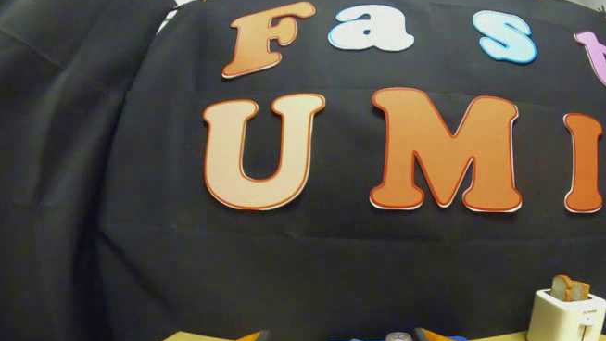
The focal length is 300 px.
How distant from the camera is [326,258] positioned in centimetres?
60.7

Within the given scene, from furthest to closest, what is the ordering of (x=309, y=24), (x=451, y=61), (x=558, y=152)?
(x=309, y=24), (x=451, y=61), (x=558, y=152)

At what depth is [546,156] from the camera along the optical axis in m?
0.55

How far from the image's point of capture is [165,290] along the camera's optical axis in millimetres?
670

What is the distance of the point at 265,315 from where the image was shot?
61.5 centimetres

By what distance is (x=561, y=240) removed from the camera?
0.51m

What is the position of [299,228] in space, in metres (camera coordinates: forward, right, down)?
(0.629, -0.008, 0.142)

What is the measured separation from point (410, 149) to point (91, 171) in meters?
0.82

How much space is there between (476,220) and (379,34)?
2.137 ft

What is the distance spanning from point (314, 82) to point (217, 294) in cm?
65.0

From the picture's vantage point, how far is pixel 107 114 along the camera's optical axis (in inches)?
29.91

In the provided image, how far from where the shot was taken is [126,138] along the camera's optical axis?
80.4cm

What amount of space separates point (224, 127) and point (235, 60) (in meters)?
0.29

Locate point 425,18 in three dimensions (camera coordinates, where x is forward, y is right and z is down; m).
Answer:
(0.780, 0.367, -0.575)

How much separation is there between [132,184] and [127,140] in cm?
17.2

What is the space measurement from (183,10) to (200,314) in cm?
141.6

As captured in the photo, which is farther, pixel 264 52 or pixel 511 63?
pixel 264 52

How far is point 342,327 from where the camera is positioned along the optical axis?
584 millimetres

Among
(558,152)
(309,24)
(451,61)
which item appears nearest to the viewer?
(558,152)

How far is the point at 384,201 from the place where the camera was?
59.9cm

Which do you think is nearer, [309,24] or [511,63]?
[511,63]

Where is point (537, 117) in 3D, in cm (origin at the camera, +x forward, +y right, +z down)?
(57.4, 58.7, -18.1)
